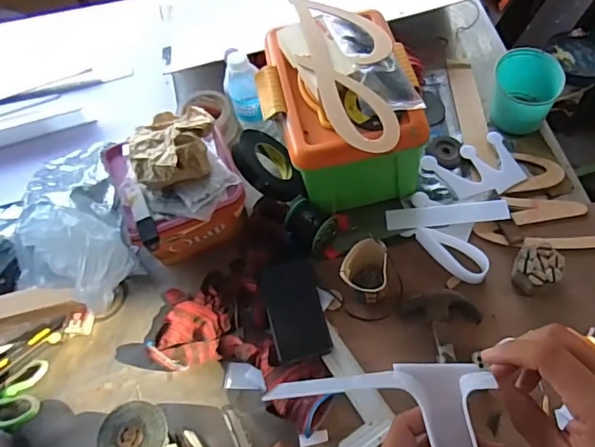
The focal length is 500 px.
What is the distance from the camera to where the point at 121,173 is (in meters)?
0.872

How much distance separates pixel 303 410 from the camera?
0.708 m

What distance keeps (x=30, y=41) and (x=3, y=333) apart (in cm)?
74.2

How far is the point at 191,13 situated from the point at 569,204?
36.07 inches

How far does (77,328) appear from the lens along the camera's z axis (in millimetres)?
855

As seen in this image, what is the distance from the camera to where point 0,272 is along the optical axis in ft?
3.085

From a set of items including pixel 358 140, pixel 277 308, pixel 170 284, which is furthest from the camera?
pixel 170 284

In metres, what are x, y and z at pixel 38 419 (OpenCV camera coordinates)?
(-0.363, 0.283, 0.784)

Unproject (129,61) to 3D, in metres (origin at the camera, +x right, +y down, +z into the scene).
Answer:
(-0.347, -0.343, 1.169)

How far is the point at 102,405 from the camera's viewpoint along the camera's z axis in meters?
0.802

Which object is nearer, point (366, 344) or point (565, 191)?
point (366, 344)

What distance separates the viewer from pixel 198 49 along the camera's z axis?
3.533 feet

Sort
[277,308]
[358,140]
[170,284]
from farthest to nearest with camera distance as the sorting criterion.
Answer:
1. [170,284]
2. [277,308]
3. [358,140]

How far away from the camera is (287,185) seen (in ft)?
2.898

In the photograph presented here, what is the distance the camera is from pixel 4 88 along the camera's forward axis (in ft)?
4.446

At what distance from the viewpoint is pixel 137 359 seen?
82.4 centimetres

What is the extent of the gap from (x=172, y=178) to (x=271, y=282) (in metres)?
0.214

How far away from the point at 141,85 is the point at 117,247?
21.03 inches

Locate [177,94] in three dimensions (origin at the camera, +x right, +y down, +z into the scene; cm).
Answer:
(-23.8, -26.4, 111.1)

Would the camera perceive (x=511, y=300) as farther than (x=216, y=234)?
No

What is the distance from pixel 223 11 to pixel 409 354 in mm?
877

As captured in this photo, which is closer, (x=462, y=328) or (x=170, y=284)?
(x=462, y=328)

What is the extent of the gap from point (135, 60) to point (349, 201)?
0.611 meters
